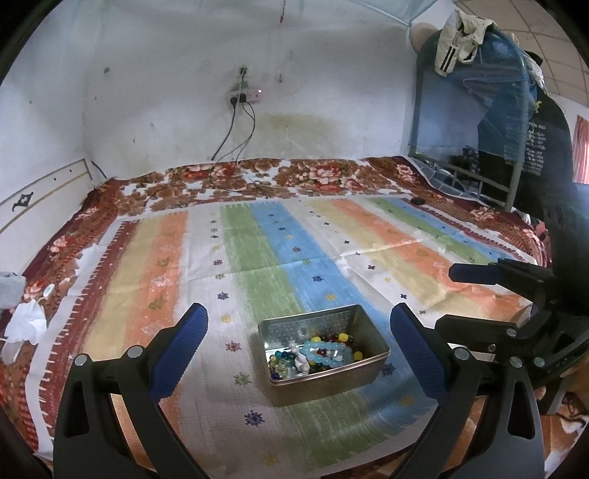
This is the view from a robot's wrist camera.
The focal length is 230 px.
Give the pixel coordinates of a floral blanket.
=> (313, 173)
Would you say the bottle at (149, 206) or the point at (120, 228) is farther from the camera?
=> Not in the image
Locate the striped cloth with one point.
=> (258, 258)
